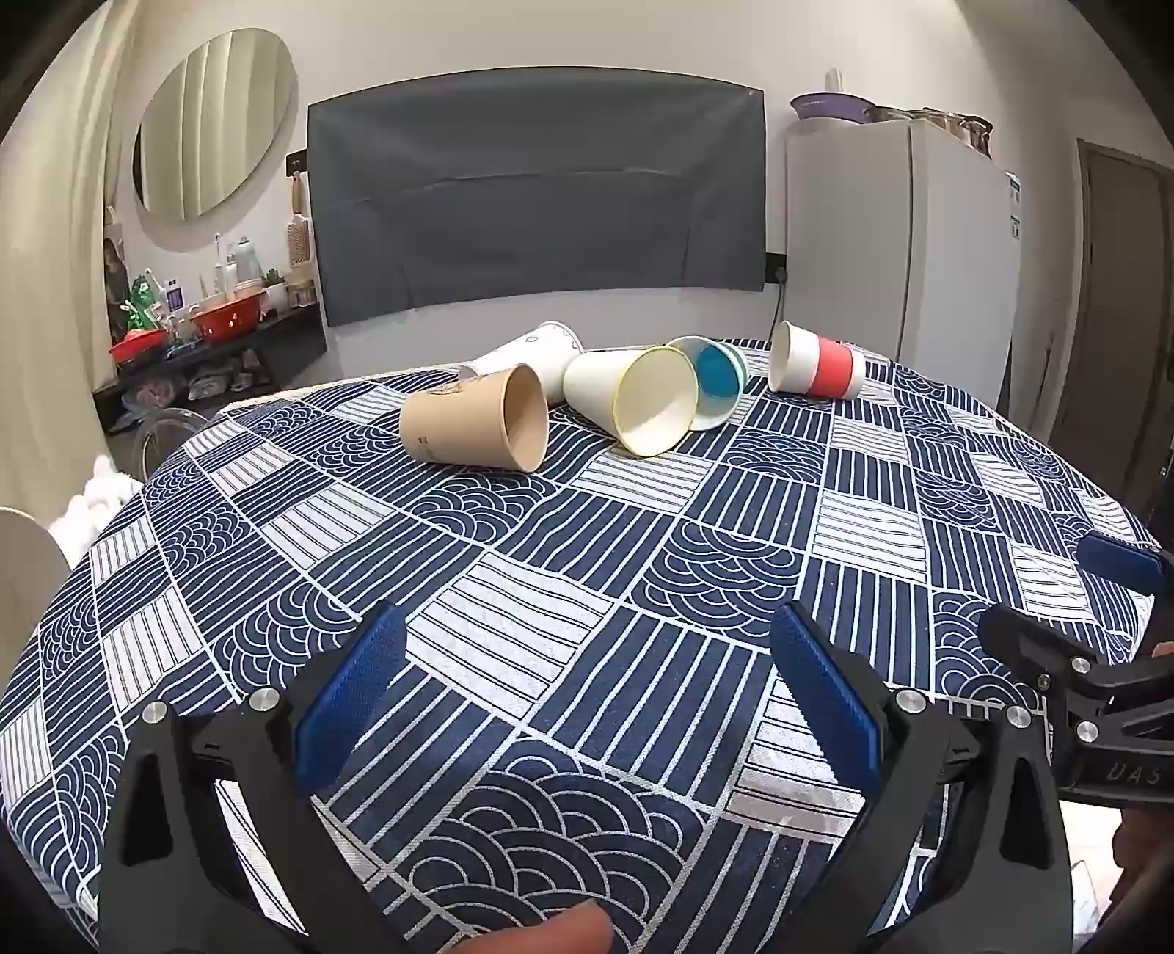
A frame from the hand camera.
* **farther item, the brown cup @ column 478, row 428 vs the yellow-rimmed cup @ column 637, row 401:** the yellow-rimmed cup
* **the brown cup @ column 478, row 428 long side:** 10.3 centimetres
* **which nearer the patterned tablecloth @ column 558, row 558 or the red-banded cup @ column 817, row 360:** the patterned tablecloth
